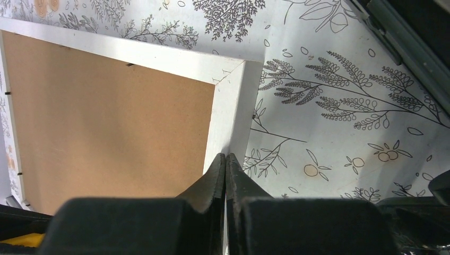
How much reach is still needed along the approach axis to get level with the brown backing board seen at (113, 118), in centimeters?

7.7

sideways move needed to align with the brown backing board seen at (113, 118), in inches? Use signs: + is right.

-4.5

